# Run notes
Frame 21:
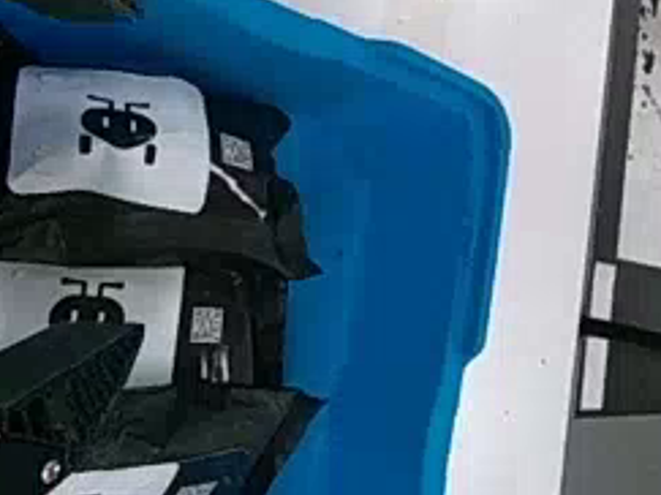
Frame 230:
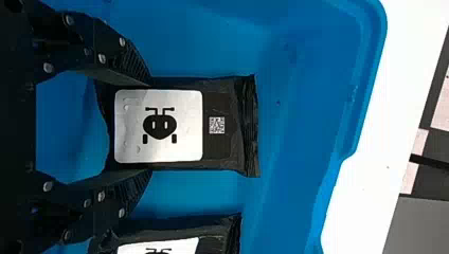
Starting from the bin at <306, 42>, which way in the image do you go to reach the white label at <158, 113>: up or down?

Down

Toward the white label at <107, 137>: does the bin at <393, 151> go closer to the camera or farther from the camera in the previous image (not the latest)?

Closer

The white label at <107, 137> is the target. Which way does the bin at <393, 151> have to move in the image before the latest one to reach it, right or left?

Left

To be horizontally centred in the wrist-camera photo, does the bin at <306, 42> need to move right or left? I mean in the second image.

Left

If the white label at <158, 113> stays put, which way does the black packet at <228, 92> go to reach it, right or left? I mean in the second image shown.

Left

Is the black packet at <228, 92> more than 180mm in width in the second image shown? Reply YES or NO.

NO

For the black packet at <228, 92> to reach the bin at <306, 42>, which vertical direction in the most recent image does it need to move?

Up

